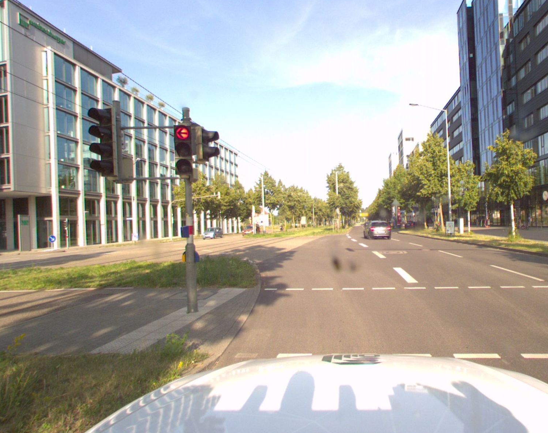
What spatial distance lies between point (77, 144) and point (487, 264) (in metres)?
55.7

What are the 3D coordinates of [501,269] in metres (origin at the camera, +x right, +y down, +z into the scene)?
(6.79, 1.56, 9.50)

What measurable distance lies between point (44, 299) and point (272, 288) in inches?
183

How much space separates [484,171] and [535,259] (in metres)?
8.89

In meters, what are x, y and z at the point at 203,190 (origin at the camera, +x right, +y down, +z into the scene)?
(-10.73, -4.19, 61.47)

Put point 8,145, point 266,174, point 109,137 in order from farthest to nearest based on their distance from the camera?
point 266,174 → point 8,145 → point 109,137

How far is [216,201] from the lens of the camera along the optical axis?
63426 mm

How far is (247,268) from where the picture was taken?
10883 mm

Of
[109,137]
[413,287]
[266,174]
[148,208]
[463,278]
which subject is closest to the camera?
[109,137]

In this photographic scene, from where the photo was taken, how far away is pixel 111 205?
218 feet

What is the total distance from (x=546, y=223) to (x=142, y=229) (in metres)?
65.0

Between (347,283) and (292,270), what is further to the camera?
(292,270)

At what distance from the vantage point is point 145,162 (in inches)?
2736

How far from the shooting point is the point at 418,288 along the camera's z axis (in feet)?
23.8

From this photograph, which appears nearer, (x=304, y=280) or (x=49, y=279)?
(x=304, y=280)

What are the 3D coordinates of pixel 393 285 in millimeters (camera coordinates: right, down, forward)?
(2818, 1604, 7919)

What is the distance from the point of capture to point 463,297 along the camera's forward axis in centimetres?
623

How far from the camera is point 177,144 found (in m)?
6.92

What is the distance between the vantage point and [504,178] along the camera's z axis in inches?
680

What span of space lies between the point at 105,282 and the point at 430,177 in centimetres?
3139

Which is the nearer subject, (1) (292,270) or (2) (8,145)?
(1) (292,270)

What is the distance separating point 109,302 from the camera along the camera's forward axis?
7677 millimetres

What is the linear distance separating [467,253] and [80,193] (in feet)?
173
